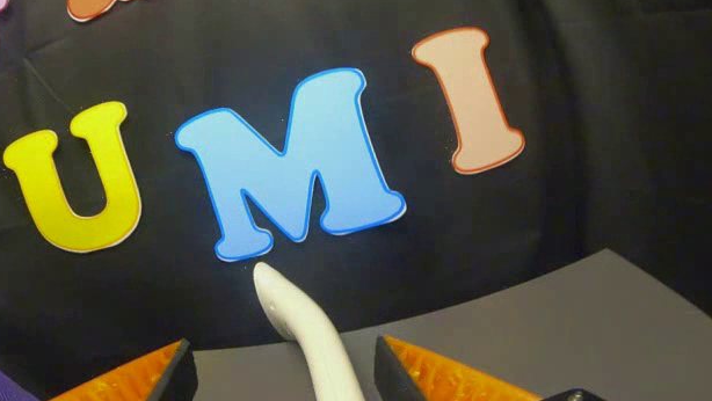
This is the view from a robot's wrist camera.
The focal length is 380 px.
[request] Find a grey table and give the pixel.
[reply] x=569, y=321
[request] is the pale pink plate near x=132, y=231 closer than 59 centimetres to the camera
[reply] No pale pink plate in this image.
